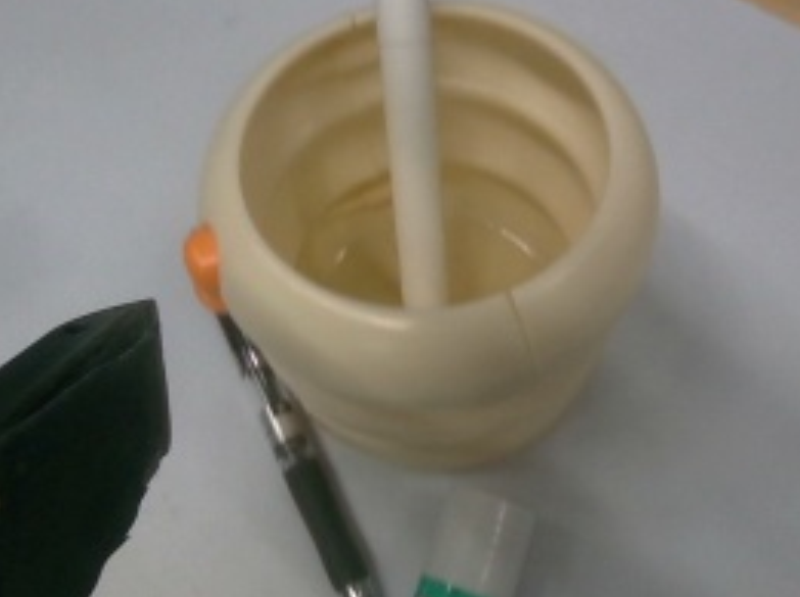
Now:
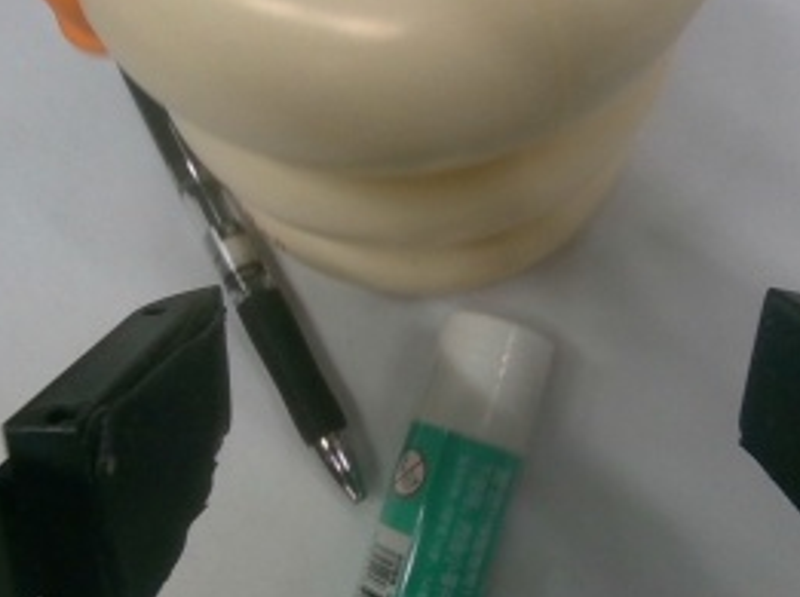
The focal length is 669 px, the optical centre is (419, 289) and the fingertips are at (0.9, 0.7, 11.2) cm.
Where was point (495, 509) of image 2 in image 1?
out of view
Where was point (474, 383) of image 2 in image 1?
[472, 549]
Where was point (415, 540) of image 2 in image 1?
out of view
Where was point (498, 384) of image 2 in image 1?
[492, 549]
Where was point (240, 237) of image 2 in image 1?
[289, 414]
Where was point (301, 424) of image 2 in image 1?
[331, 573]
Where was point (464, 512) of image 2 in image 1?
out of view
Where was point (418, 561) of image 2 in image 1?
out of view
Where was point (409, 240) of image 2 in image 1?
[425, 441]
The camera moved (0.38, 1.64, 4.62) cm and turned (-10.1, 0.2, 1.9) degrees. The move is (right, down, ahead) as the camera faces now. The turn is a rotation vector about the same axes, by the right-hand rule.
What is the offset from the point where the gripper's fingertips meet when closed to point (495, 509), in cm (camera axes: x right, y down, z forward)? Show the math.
Match in image 1: out of view, so can't triangulate
Depth: about 13.3 cm
Right of the camera = (x - centre x) * depth / focal length = (495 - 419) * 13.3 / 669 = 1.5 cm
Down from the camera = (y - centre y) * depth / focal length = (509 - 289) * 13.3 / 669 = 4.4 cm
Offset = (right, down, depth) - fingertips = (1.5, 4.4, 13.3) - (0.9, 0.7, 11.2) = (0.6, 3.7, 2.1) cm
Is that point where the fingertips would close? no
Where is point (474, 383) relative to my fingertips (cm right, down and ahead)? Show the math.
Match in image 1: (472, 549)
Lens distortion: small, but the point shifts too little to triangulate reliably
Depth: about 13.8 cm
Right of the camera = (x - centre x) * depth / focal length = (474 - 419) * 13.8 / 669 = 1.1 cm
Down from the camera = (y - centre y) * depth / focal length = (383 - 289) * 13.8 / 669 = 1.9 cm
Offset = (right, down, depth) - fingertips = (1.1, 1.9, 13.8) - (0.9, 0.7, 11.2) = (0.2, 1.2, 2.6) cm
Is that point where the fingertips would close? no
